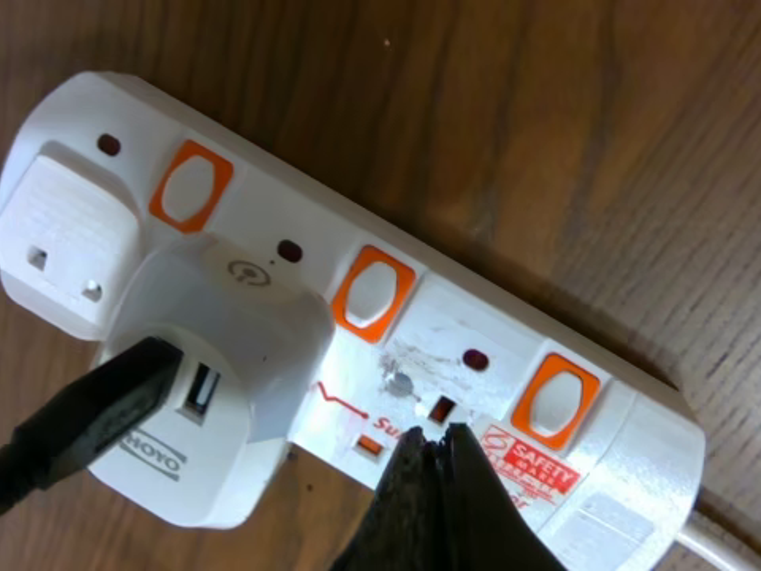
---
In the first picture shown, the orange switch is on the right.
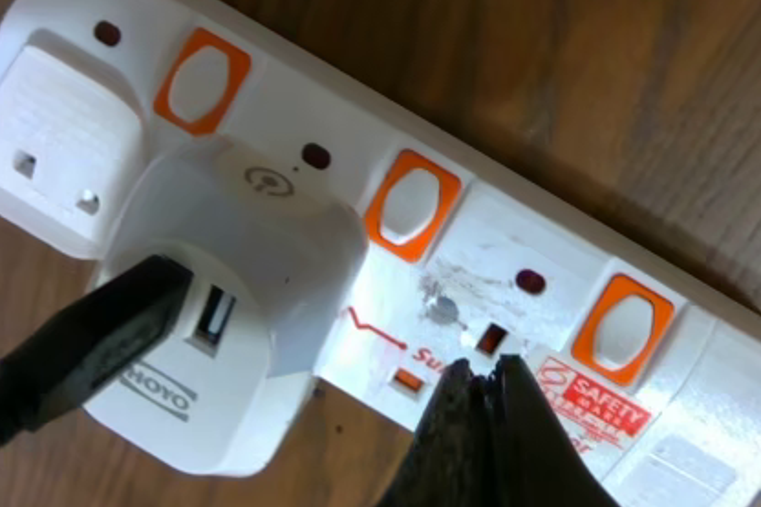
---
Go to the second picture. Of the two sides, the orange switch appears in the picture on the right.
